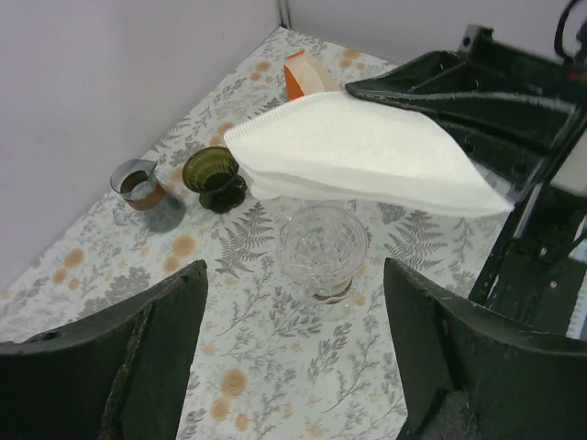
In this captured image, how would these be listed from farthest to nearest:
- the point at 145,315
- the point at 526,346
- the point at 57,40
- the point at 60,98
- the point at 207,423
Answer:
the point at 60,98 > the point at 57,40 > the point at 207,423 > the point at 145,315 > the point at 526,346

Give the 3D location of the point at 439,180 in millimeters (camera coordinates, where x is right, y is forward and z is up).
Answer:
(71, 180, 21)

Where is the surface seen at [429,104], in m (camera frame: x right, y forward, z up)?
(0.077, 0.210, 0.069)

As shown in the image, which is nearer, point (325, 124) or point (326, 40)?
point (325, 124)

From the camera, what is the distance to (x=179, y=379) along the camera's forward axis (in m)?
0.114

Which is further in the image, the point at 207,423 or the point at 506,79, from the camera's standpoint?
the point at 207,423

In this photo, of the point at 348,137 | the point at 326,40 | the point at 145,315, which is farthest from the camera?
the point at 326,40

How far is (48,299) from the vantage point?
2.139ft

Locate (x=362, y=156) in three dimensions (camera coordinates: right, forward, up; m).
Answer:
(0.034, 0.193, 0.035)

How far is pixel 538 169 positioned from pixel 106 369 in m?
0.227

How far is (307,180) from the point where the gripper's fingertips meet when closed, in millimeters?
60

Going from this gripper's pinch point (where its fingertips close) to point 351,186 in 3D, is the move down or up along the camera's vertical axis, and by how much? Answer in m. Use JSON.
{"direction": "up", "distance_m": 0.038}

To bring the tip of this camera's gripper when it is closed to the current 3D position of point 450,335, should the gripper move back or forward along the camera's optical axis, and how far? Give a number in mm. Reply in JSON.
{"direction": "back", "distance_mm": 65}

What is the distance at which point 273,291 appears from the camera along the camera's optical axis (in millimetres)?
606

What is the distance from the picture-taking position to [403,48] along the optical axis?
861mm

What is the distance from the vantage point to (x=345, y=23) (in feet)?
2.959

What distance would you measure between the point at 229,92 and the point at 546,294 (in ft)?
2.498

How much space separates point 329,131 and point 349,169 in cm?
2.8

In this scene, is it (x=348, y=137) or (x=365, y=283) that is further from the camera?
(x=365, y=283)

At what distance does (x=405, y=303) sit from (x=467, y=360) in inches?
1.67

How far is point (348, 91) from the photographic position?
0.221 m

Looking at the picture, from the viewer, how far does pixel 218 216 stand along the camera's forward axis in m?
0.693

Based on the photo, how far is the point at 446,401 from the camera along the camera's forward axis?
87 millimetres

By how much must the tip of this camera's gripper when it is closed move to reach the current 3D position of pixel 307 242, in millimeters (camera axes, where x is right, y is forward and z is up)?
(12, 275, -6)

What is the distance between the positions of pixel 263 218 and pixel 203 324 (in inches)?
8.54

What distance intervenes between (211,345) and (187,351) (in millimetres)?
489

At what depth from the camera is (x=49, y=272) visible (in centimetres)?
68.0
